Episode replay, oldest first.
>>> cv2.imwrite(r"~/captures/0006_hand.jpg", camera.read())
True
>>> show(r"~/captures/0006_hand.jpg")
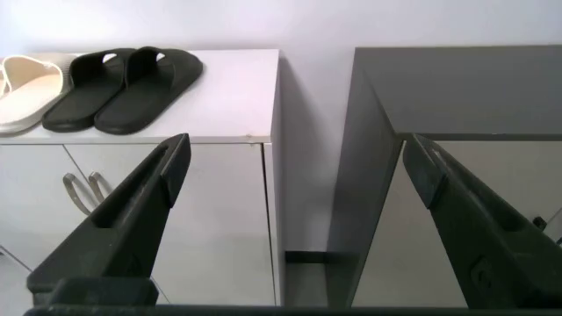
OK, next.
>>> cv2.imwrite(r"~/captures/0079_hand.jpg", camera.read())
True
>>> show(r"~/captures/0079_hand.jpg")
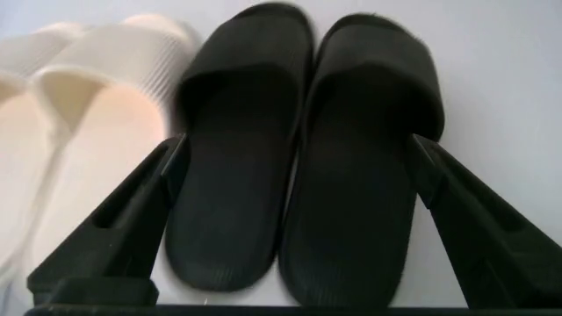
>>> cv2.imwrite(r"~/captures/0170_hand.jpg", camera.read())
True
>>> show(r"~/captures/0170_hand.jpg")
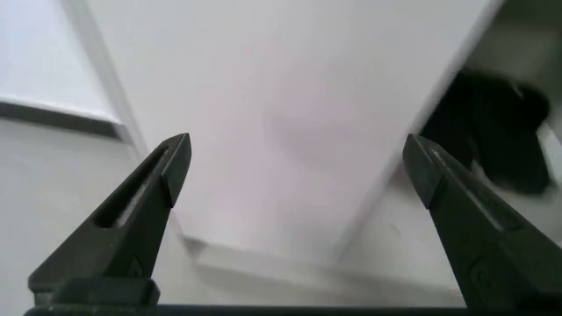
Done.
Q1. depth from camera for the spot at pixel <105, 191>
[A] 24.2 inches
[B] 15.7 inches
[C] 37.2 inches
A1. [A] 24.2 inches

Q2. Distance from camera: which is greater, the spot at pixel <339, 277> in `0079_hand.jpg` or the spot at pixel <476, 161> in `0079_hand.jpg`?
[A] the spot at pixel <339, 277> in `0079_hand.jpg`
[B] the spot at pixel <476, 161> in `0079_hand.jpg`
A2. [B] the spot at pixel <476, 161> in `0079_hand.jpg`

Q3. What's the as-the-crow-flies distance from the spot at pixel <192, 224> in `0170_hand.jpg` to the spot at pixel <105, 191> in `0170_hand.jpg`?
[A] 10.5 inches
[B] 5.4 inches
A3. [A] 10.5 inches

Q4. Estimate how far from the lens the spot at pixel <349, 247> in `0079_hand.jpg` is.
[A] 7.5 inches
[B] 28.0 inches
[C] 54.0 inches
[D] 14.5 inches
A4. [A] 7.5 inches

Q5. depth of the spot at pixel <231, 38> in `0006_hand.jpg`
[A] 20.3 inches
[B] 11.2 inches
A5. [A] 20.3 inches

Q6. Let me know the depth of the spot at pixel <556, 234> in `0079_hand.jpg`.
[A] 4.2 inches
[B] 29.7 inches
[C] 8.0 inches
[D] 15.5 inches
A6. [C] 8.0 inches

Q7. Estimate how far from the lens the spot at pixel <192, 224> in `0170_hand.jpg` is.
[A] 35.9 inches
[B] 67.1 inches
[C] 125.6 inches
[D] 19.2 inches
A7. [D] 19.2 inches

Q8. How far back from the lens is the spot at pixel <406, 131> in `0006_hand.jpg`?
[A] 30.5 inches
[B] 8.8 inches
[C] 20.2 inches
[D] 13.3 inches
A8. [D] 13.3 inches

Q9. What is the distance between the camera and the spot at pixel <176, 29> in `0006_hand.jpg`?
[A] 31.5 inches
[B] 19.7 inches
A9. [B] 19.7 inches

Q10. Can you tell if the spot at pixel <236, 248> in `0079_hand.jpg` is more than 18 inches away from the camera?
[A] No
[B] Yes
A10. [A] No

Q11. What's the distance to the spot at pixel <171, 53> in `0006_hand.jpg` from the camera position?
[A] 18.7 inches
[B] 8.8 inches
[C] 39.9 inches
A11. [A] 18.7 inches

